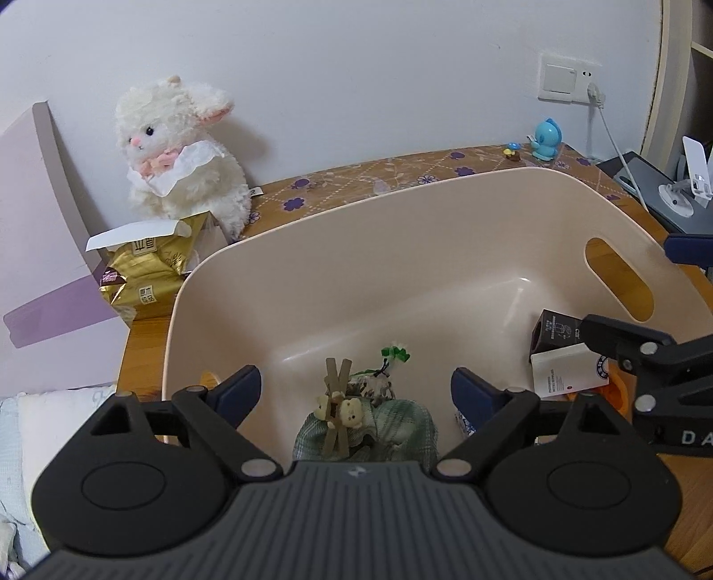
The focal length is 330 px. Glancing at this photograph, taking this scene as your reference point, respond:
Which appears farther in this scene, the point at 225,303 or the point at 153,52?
the point at 153,52

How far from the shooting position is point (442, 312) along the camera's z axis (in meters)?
0.274

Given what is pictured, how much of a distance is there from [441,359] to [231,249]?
0.171 m

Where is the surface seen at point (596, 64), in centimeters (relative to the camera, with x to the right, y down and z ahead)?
(44.6, -42.3, 38.6)

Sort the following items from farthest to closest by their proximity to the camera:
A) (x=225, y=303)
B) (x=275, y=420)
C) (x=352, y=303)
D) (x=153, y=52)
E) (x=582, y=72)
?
(x=582, y=72), (x=153, y=52), (x=352, y=303), (x=275, y=420), (x=225, y=303)

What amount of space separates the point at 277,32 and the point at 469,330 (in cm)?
41.1

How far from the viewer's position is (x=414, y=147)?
0.483m

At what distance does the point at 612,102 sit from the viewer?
447 mm

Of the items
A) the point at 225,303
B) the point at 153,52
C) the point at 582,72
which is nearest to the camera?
the point at 225,303

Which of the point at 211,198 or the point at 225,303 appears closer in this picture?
the point at 225,303

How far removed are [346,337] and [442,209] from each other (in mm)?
125

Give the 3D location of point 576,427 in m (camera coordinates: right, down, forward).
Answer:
(0.055, 0.035, 0.066)

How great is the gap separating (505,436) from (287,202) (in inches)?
16.24

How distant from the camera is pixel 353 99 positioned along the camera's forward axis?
41.1 centimetres

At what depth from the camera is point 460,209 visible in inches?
8.97

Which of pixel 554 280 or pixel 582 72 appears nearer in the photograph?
pixel 554 280

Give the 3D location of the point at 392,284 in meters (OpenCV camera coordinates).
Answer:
(0.027, -0.005, 0.257)

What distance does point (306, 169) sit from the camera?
0.475 m

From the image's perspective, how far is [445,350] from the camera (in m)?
0.252

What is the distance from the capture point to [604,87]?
0.420 meters

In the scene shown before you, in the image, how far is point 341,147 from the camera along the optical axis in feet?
1.510

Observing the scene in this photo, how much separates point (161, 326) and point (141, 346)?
1.25 inches

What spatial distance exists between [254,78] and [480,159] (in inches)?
13.68
